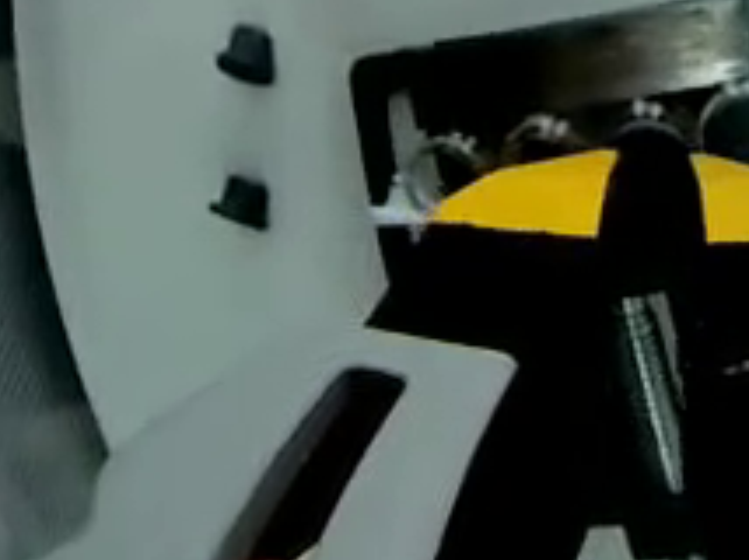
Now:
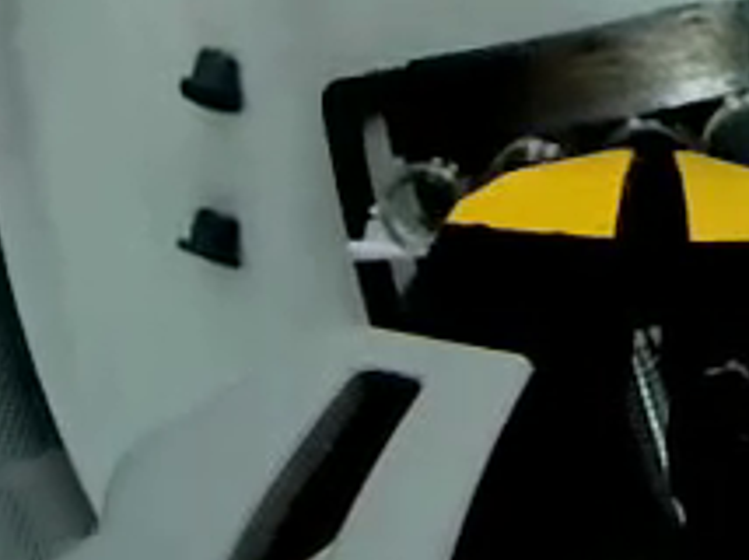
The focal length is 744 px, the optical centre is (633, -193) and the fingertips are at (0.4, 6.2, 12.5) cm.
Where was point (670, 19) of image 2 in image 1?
[674, 10]
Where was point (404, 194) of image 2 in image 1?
[425, 164]
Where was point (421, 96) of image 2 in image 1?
[444, 74]
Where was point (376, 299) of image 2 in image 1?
[394, 264]
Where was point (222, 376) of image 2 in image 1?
[245, 335]
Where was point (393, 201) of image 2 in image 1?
[415, 171]
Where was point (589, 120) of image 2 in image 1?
[598, 101]
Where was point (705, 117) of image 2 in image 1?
[702, 102]
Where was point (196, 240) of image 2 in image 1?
[227, 204]
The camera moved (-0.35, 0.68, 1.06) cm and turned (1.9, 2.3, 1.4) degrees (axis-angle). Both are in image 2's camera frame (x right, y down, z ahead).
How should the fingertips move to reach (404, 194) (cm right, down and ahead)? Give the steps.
Match in image 1: (425, 164)
Lens distortion: too large to triangulate
Depth ≈ 13.2 cm
Right of the camera ≈ -4.7 cm
Down from the camera ≈ 7.9 cm
Offset = (right, down, depth) - fingertips = (-4.7, 7.9, 13.2) - (0.4, 6.2, 12.5) = (-5.1, 1.7, 0.7) cm
Between the fingers? no
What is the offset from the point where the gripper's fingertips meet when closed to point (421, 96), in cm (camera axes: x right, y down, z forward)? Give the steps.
Match in image 1: (444, 74)
Lens distortion: too large to triangulate
Depth ≈ 14.6 cm
Right of the camera ≈ -4.5 cm
Down from the camera ≈ 6.2 cm
Offset = (right, down, depth) - fingertips = (-4.5, 6.2, 14.6) - (0.4, 6.2, 12.5) = (-4.9, 0.0, 2.1) cm
Between the fingers? no
